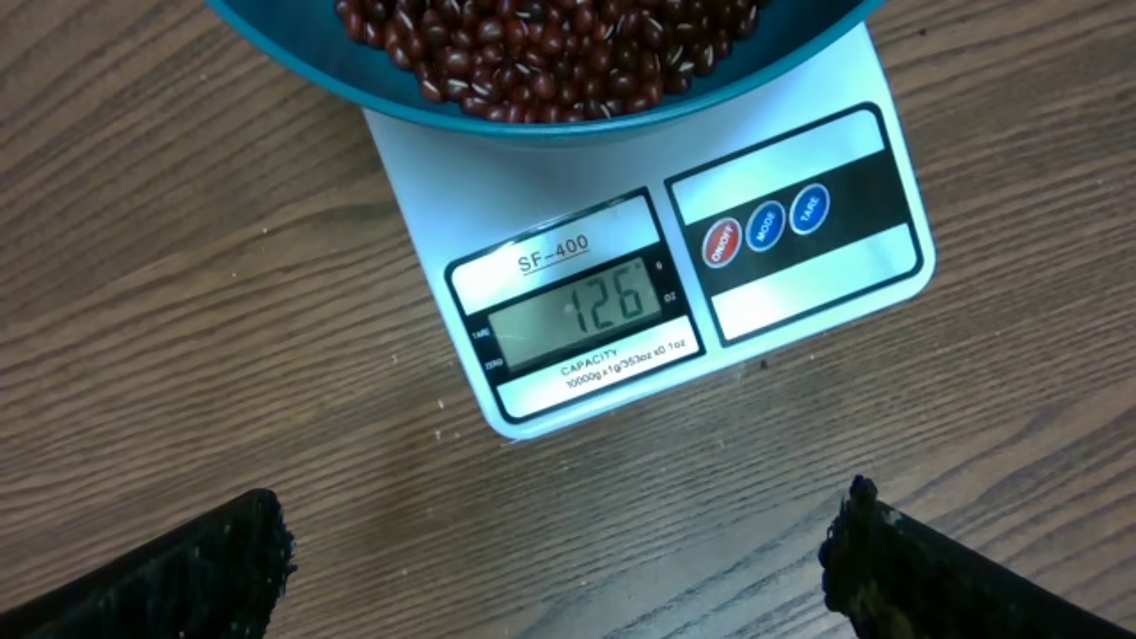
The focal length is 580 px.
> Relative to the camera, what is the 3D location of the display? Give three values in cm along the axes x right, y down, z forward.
[1.2, -0.6, 18.2]
